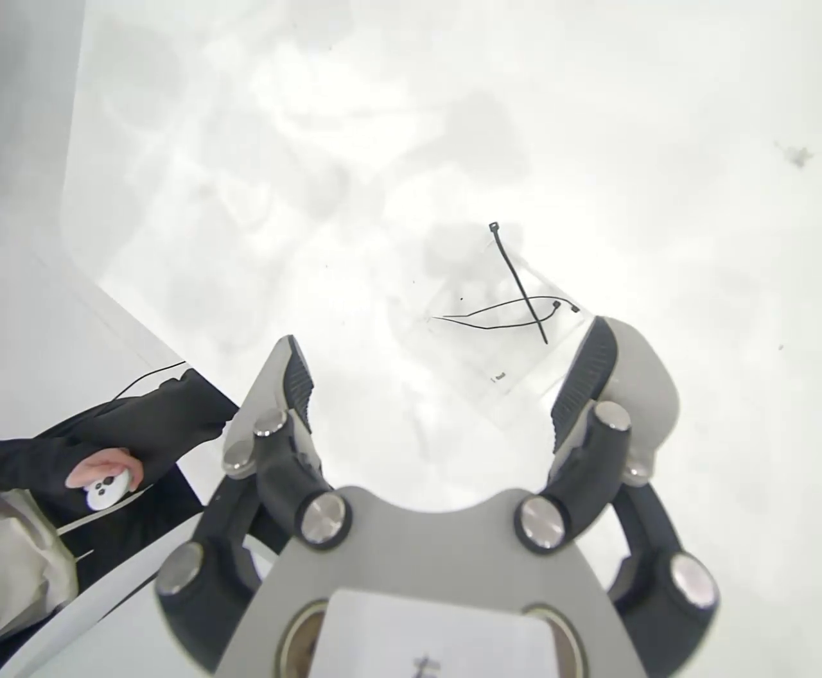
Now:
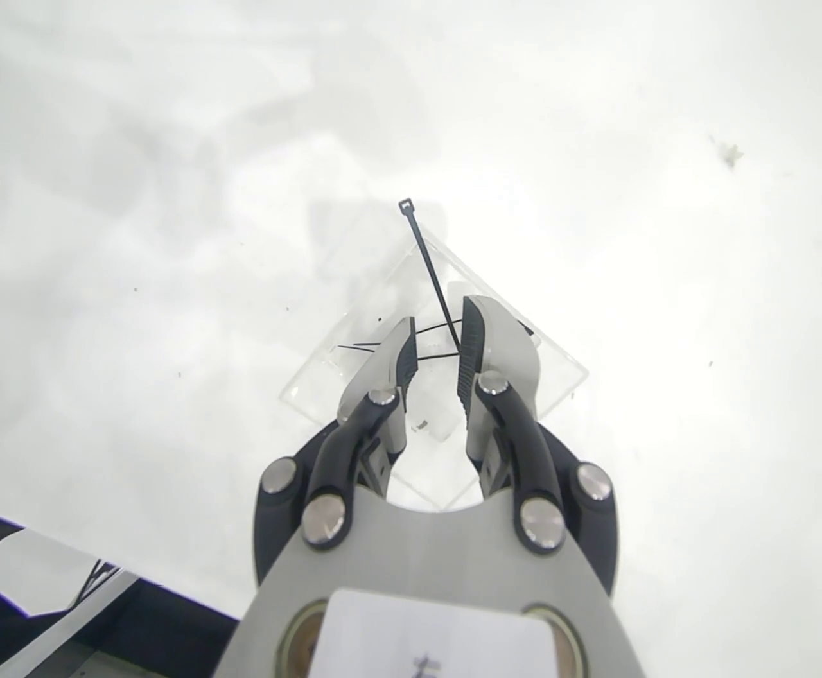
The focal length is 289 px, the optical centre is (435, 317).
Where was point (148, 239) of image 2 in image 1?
[336, 235]
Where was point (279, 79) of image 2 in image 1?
[423, 133]
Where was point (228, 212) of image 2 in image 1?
[383, 217]
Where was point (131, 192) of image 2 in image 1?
[332, 207]
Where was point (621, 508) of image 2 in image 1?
[674, 478]
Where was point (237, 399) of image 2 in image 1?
[373, 342]
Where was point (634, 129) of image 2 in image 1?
[696, 145]
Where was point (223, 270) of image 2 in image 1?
[375, 255]
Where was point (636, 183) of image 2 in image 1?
[697, 189]
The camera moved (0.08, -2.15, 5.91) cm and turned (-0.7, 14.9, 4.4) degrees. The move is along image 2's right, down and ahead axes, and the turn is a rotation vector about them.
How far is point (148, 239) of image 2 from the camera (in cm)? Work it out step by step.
Match in image 1: (336, 235)
Lens distortion: small
Without the rotation = (336, 235) rotated by (0.7, -14.9, -4.4) degrees = (233, 231)
Shift in x = 233 - 148 = 85 px
Pixels from centre = 233 - 435 = -202 px
Depth = (focal length * move right - pixels from centre * move ahead) / shift = (289 * 0.08 - (-202) * 5.91) / 85 = (23.12 - (-1193.82)) / 85 = 1216.94 / 85 = 14.3 cm
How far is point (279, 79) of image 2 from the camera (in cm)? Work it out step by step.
Match in image 1: (423, 133)
Lens distortion: small
Without the rotation = (423, 133) rotated by (0.7, -14.9, -4.4) degrees = (329, 123)
Shift in x = 329 - 279 = 50 px
Pixels from centre = 329 - 435 = -106 px
Depth = (focal length * move right - pixels from centre * move ahead) / shift = (289 * 0.08 - (-106) * 5.91) / 50 = (23.12 - (-626.46)) / 50 = 649.58 / 50 = 13.0 cm
